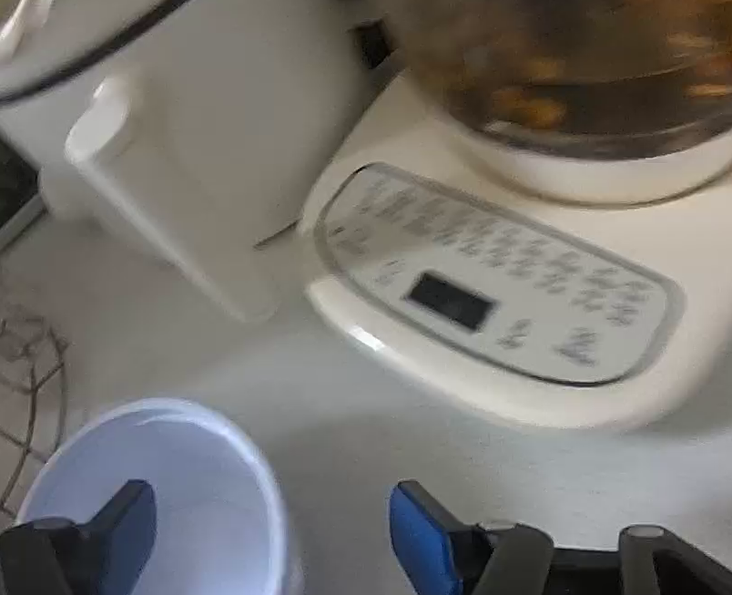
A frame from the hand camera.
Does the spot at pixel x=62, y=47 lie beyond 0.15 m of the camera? Yes.
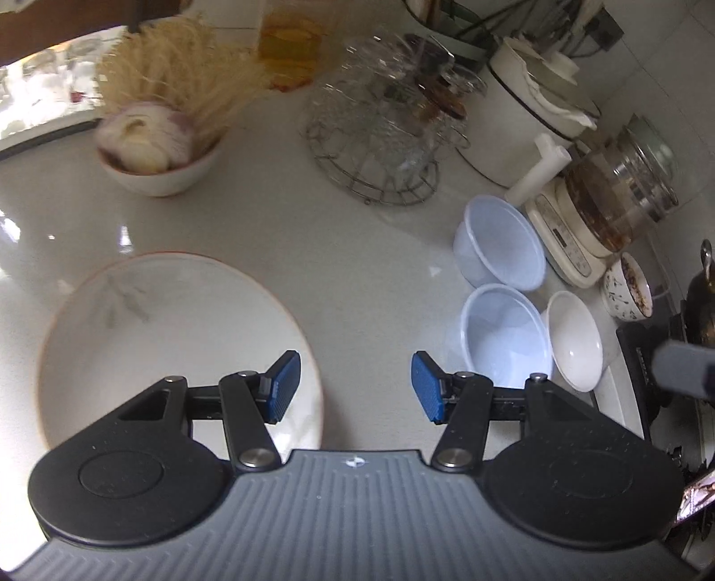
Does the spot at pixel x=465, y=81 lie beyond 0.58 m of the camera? No.
